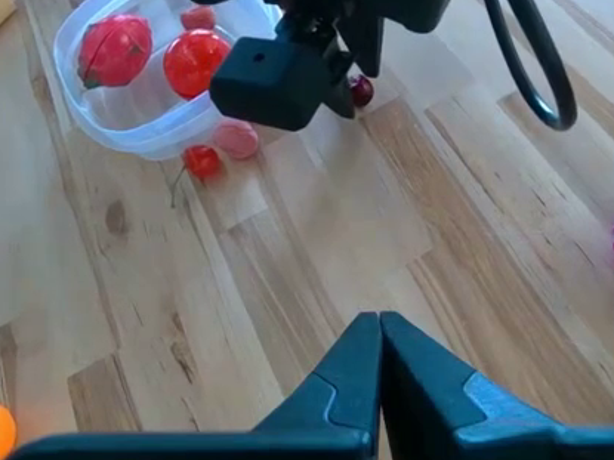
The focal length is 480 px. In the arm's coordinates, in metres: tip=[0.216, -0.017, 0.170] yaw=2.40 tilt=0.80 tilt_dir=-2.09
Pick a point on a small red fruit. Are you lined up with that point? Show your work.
Small red fruit: pixel (201, 159)
Where the gripper would land if lowered straight down: (422, 413)
Offset right in the picture ~ -0.153 m
Offset up in the picture ~ 0.186 m
Picture right, in the arm's axes = (cos(yaw), sin(yaw)) = (cos(2.40), sin(2.40)) = (-0.737, 0.675)
Picture up, in the arm's axes = (-sin(yaw), cos(yaw)) = (-0.675, -0.737)
Move = offset right * picture right + offset up * picture up = -0.153 * (-0.737, 0.675) + 0.186 * (-0.675, -0.737) = (-0.013, -0.240) m
Target = tip + move = (0.216, -0.017) + (-0.013, -0.240) = (0.203, -0.257) m
Distance to move = sqrt((-0.013)**2 + (-0.240)**2) = 0.240 m
Lined up (within 0.02 m)? 0.240 >= 0.02, so no
